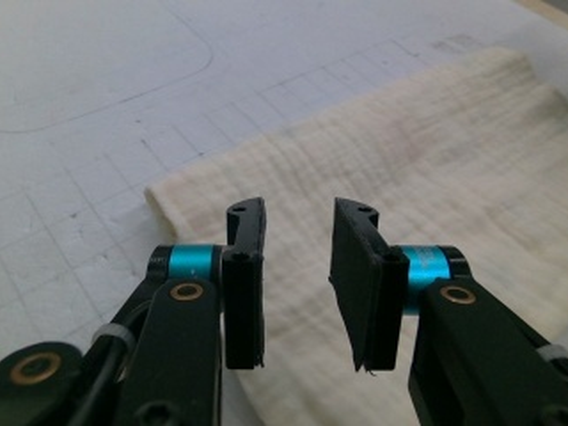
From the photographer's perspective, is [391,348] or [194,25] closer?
[391,348]

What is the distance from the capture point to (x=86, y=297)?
0.467 ft

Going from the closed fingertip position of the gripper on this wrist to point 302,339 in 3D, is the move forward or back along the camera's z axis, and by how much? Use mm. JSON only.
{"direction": "forward", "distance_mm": 38}

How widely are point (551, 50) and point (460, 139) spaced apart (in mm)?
193

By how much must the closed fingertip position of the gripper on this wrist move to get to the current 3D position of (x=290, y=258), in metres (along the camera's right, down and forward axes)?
(0.000, 0.013, 0.058)

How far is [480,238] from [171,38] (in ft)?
0.73

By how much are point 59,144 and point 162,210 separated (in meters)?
0.07

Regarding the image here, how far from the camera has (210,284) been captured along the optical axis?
70 mm

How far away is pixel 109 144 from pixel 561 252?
0.24m

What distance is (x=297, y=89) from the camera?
0.25 m

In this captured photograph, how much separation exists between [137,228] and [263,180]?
6.6 centimetres

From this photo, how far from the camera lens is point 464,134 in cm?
25.5

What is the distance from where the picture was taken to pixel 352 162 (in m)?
0.22

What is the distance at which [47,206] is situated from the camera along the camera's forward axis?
16.0 cm

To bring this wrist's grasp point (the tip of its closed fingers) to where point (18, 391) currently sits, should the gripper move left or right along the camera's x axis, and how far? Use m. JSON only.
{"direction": "left", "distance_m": 0.037}

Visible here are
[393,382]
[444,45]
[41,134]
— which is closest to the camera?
[393,382]

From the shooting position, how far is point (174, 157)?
0.19m

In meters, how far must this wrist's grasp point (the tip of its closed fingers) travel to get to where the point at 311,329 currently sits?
0.06

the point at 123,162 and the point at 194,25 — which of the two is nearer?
the point at 123,162

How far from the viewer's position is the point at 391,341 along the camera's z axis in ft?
0.26

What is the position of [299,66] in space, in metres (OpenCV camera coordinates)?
(0.010, -0.099, 0.261)

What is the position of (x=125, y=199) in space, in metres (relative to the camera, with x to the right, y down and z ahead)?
(-0.073, -0.006, 0.171)

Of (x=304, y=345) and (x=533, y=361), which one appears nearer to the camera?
(x=533, y=361)

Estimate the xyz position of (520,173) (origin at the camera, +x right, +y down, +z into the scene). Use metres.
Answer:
(0.144, -0.024, 0.243)

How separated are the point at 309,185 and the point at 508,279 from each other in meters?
0.11

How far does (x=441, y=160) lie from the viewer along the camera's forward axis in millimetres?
234

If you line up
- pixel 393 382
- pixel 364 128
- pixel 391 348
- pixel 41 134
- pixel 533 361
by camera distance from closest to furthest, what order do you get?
pixel 533 361
pixel 391 348
pixel 393 382
pixel 41 134
pixel 364 128
